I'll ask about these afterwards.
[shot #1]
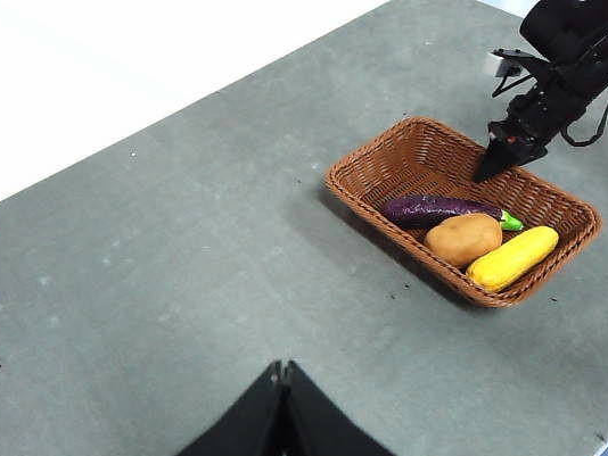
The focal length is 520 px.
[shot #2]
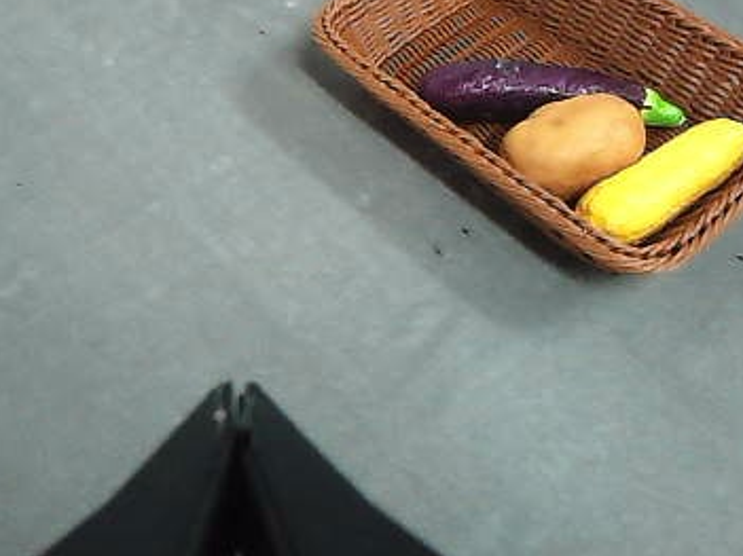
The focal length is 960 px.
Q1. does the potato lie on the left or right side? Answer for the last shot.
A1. right

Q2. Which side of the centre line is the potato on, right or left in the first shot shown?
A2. right

